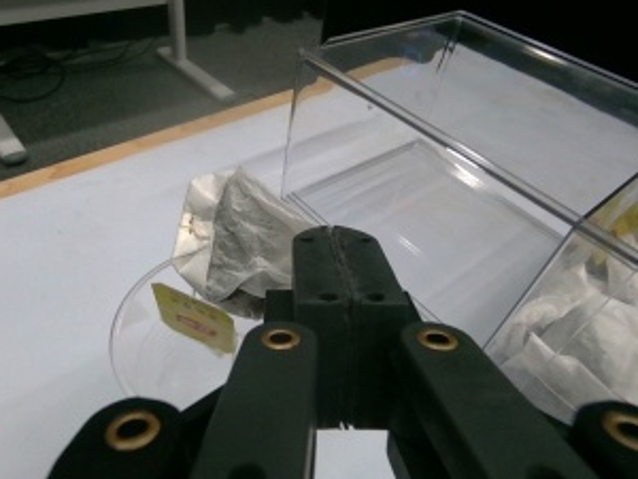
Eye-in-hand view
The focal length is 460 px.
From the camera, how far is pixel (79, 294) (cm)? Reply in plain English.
In camera coordinates, pixel (79, 294) has a depth of 24.5 cm.
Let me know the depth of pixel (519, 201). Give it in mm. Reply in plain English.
Pixel (519, 201) has a depth from the camera of 190 mm.
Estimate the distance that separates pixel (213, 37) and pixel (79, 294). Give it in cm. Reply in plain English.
As the crow flies, pixel (213, 37) to pixel (79, 294) is 205.9 cm.
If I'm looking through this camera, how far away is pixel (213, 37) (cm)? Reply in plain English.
Pixel (213, 37) appears at a camera distance of 204.4 cm.
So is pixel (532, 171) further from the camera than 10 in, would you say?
yep
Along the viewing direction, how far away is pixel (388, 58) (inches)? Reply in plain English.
From the lens, pixel (388, 58) is about 12.0 in away.
